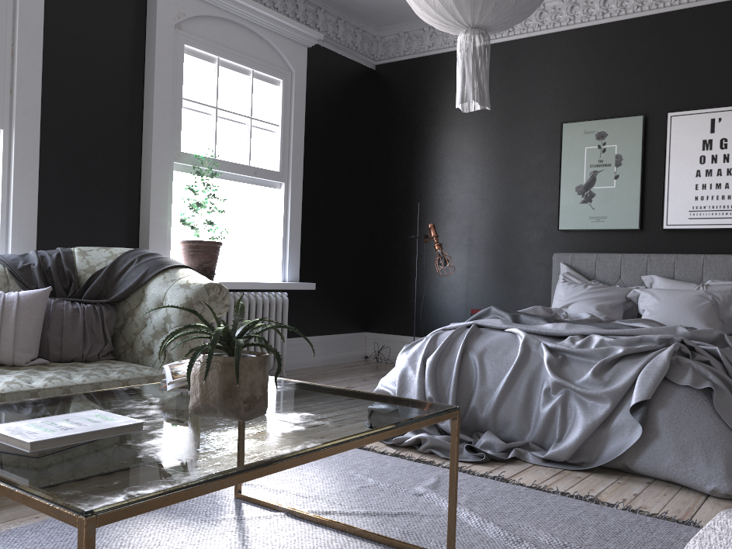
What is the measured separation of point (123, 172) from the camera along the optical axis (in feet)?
18.0

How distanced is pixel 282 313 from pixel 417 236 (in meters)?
1.85

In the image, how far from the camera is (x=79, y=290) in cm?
421

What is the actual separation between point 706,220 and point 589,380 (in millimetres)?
2992

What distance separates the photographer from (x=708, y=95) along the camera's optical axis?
6119mm

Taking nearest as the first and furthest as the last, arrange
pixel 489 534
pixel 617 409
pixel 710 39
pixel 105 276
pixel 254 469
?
1. pixel 254 469
2. pixel 489 534
3. pixel 617 409
4. pixel 105 276
5. pixel 710 39

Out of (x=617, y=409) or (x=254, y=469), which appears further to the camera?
(x=617, y=409)

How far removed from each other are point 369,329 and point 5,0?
16.5ft

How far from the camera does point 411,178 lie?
7915 millimetres

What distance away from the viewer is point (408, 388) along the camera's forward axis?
443 cm

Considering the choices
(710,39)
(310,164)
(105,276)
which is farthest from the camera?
(310,164)

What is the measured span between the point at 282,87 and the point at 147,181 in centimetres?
190

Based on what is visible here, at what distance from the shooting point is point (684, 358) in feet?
12.3

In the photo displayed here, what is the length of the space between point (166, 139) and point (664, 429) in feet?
14.0

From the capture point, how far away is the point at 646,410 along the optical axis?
3.60 metres

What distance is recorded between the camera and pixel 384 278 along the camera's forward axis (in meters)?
8.10

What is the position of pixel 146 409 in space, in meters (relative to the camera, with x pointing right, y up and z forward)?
(-0.70, -0.43, 2.18)

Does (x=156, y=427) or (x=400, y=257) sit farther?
(x=400, y=257)

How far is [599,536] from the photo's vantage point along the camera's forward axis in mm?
2737

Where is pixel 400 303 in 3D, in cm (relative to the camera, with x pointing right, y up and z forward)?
(40, -34, 796)

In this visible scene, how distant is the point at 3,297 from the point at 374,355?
4887 mm

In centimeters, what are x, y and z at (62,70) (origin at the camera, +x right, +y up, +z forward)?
(-222, 149, 504)

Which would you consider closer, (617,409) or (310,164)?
(617,409)
